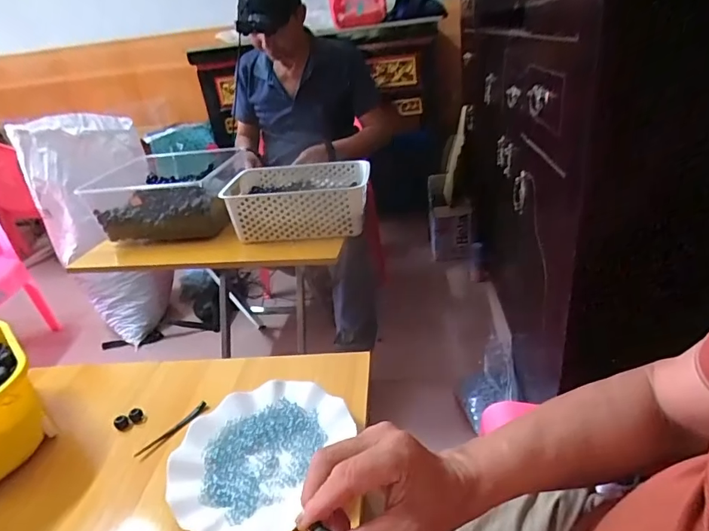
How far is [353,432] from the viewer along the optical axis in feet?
1.524

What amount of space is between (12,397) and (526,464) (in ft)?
1.662

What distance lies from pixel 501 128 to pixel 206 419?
1297 millimetres

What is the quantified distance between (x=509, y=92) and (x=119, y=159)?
126.5cm

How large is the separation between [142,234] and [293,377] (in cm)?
64.8

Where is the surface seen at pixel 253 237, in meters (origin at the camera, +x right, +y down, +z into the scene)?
(-0.217, -0.061, 0.980)

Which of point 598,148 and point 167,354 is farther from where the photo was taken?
point 167,354

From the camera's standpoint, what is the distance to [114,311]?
161.9cm

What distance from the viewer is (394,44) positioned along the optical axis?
182.4cm

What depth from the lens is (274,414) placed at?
19.85 inches

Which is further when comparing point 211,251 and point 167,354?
point 167,354

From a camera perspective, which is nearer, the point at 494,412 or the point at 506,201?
the point at 494,412

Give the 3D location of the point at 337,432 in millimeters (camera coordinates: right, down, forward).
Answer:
(-18, 176, 474)

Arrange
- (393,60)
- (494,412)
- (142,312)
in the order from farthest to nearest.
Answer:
(393,60)
(142,312)
(494,412)

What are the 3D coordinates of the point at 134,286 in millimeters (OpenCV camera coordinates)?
(-781, 74, 1617)

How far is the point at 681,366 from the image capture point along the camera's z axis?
37.4cm

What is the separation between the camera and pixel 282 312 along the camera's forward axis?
1583mm

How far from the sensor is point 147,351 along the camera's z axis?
1.607 m

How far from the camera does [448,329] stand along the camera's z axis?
1.657 m

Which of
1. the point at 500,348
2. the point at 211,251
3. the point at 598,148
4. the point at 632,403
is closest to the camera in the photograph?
the point at 632,403

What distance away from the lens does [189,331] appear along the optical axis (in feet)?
5.360

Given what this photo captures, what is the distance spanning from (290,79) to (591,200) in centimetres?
120.8

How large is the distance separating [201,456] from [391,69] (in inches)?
67.19
